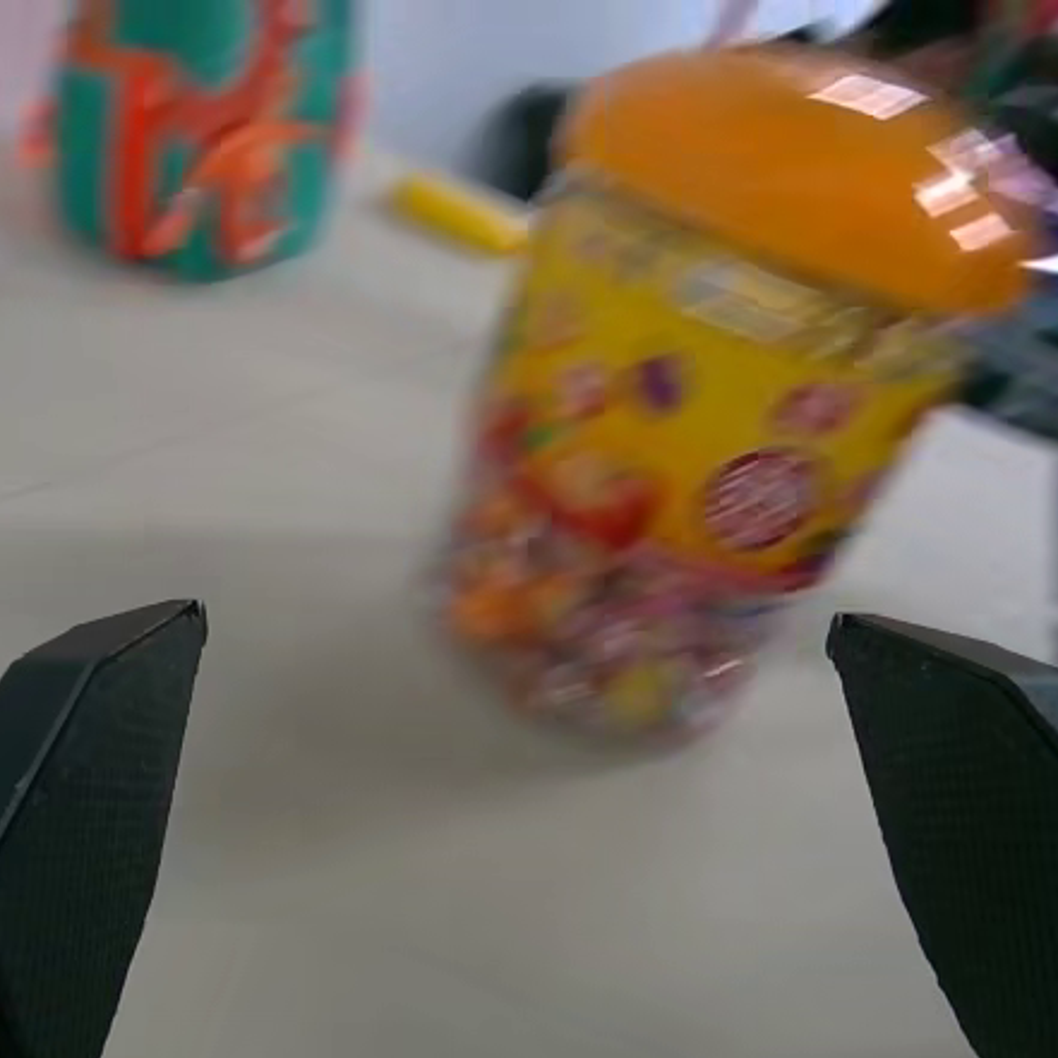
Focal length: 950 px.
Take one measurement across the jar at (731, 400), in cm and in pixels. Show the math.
Actual size ≈ 12.6 cm
Edge pixels: (523, 253), (872, 500)
Apparent size = √((872 - 523)² + (500 - 253)²) = 428 px
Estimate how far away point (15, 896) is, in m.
0.060
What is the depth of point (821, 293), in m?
0.231
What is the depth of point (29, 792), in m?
0.062
